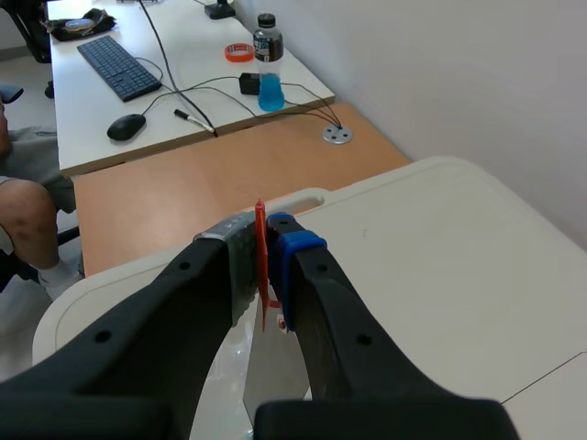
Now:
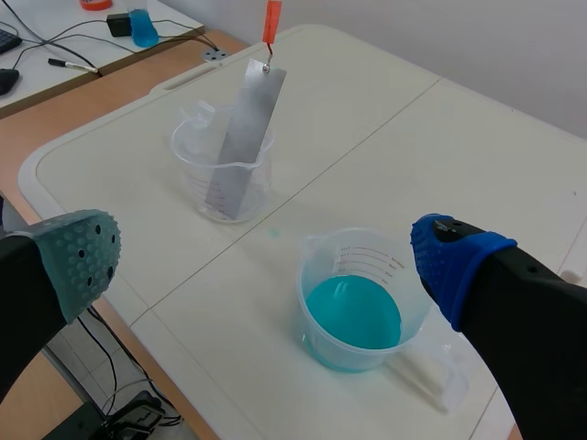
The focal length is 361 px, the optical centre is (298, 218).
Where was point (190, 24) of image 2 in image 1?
[320, 93]
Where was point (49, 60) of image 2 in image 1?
[176, 111]
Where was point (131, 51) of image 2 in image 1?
[253, 114]
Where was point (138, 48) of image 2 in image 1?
[260, 111]
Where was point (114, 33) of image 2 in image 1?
[243, 91]
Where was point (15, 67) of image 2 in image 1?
[144, 113]
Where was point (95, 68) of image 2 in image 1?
[213, 127]
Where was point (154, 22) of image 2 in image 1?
[285, 85]
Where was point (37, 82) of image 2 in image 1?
[157, 133]
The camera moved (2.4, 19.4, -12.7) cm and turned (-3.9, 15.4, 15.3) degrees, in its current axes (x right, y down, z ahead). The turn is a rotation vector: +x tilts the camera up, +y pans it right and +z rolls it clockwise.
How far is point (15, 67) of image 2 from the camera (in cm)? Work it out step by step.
Same point in image 1: (144, 113)
Lens distortion: too large to triangulate
Depth by eye ≈ 88.5 cm
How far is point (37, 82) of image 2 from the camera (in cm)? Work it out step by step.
Same point in image 1: (157, 133)
Lens distortion: too large to triangulate
Depth by eye ≈ 84.8 cm
